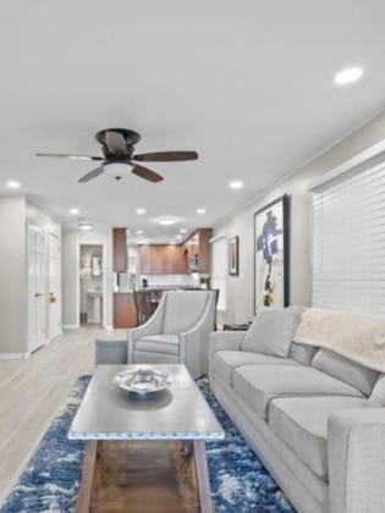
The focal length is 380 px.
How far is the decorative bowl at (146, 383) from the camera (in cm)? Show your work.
Endpoints: (113, 382), (172, 382)
Actual span ≈ 37.2 cm
Apparent span = 172 - 113 = 59 px
Distance from the camera = focal length * actual span / apparent span = 380 * 37.2 / 59 = 239.6 cm
